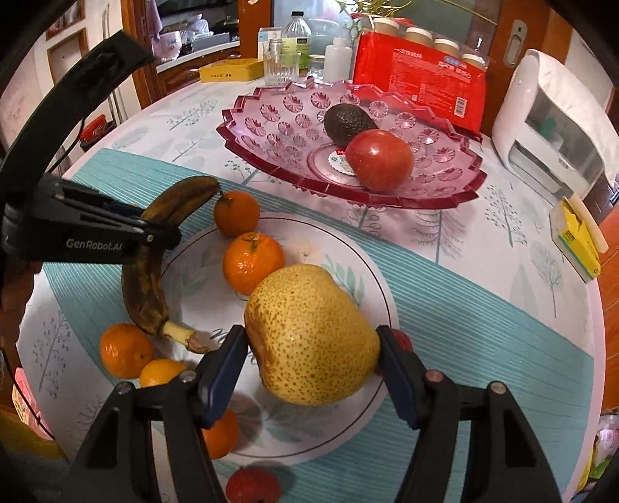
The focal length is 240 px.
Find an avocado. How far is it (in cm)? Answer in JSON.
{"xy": [344, 119], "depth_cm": 23.2}
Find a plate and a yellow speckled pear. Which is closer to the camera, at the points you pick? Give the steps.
Plate: at (280, 432), depth ≈ 12.5 cm
Yellow speckled pear: at (314, 346), depth ≈ 8.6 cm
Compare the depths: 8.6 < 12.5
Answer: yellow speckled pear
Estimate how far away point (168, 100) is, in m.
0.40
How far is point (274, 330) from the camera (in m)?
0.09
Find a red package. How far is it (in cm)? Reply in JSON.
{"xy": [450, 100], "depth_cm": 31.3}
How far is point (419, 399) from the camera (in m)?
0.06
